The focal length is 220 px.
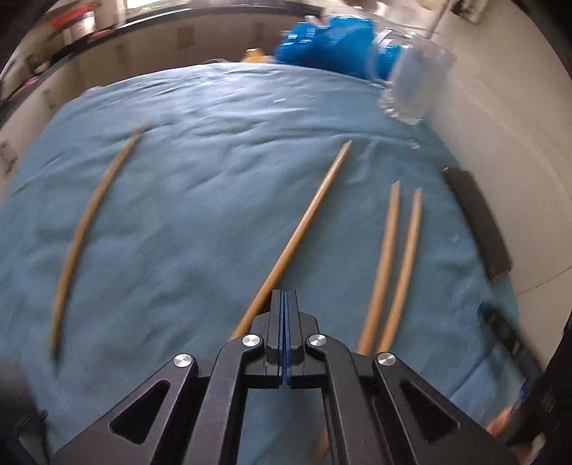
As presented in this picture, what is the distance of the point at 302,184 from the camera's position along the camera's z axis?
16.7cm

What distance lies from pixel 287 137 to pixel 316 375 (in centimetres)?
19.0

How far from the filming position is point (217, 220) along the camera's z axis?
0.141 m

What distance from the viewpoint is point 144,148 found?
160 millimetres

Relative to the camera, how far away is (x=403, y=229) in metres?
0.167

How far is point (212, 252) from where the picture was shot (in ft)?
0.429

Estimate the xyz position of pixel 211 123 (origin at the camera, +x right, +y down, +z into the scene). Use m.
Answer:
(-0.071, -0.113, 0.185)

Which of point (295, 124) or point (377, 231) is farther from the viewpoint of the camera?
point (295, 124)

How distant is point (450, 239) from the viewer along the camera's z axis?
0.176 metres

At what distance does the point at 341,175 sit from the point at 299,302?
0.373ft

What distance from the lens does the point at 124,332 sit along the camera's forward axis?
0.097 m

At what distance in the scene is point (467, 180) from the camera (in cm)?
22.1

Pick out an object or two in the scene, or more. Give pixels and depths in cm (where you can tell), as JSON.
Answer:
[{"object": "blue cloth", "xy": [214, 200], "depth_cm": 14.7}, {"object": "single thin chopstick", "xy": [82, 229]}, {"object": "blue plastic bag", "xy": [332, 43]}]

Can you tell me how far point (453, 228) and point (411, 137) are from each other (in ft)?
0.483

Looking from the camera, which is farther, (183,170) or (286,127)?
(286,127)

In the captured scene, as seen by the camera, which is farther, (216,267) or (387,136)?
(387,136)

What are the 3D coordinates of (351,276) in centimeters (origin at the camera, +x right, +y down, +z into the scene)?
(4.5, 2.5, 14.0)

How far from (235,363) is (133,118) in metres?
0.263
